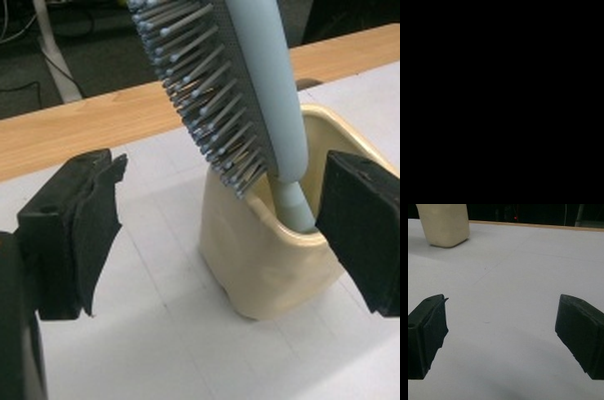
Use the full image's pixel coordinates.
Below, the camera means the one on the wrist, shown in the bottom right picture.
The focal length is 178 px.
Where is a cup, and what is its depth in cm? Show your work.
Position in the image: (444, 224)
Endpoints: (422, 226), (468, 226)
Apparent span = 468 − 422 = 46 px
Actual span ≈ 9.6 cm
Distance = focal length × actual span ÷ apparent span = 178 × 9.6 ÷ 46 = 37.1 cm
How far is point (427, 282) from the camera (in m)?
0.27
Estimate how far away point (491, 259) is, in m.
0.31
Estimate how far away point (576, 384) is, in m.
0.13
